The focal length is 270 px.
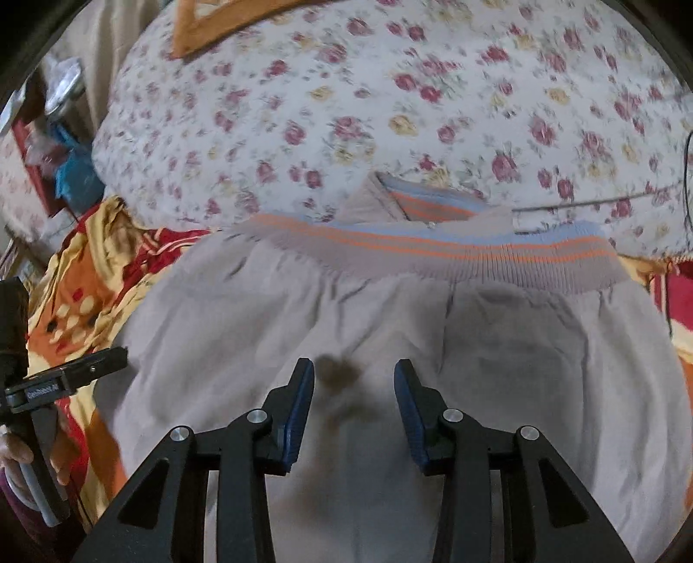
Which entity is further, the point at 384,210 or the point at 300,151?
the point at 300,151

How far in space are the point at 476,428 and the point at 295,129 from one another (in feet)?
1.007

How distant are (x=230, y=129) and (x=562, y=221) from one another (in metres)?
0.405

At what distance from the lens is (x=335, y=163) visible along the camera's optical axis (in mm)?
249

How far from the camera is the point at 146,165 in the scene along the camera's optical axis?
14.14 inches

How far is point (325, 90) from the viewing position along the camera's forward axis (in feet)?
0.739

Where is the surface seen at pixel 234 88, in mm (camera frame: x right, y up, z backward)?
(-157, 284, -252)

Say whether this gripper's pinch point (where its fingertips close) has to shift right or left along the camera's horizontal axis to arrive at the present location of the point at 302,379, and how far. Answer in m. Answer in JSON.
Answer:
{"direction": "left", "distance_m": 0.021}

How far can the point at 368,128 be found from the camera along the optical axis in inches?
8.81

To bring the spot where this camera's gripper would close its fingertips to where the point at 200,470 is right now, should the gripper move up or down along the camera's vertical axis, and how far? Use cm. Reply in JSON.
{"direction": "down", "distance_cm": 1.9}

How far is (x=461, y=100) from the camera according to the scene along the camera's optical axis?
18.5 cm

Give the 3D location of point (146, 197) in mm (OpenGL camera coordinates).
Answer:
(-399, 196, -380)

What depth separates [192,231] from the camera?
37.5 centimetres

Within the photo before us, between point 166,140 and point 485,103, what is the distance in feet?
1.626

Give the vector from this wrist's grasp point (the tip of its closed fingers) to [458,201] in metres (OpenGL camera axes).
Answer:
(0.092, 0.120, -0.079)

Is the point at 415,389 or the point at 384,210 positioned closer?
the point at 415,389

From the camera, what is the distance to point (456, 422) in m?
0.075

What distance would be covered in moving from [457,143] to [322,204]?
0.506ft

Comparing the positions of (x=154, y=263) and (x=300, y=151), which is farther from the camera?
(x=154, y=263)

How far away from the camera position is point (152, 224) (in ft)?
1.329

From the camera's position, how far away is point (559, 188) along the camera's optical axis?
0.177 meters

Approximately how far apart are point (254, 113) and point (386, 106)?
0.168 m

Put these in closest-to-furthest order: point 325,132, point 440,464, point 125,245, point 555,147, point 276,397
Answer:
1. point 440,464
2. point 276,397
3. point 555,147
4. point 325,132
5. point 125,245

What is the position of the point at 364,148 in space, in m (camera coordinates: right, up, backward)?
(0.013, 0.146, -0.233)

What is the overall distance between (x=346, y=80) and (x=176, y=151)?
30.7 cm

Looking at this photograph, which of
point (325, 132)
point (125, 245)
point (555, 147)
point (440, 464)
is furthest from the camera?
point (125, 245)

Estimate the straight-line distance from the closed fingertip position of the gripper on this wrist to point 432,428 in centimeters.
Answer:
5.9
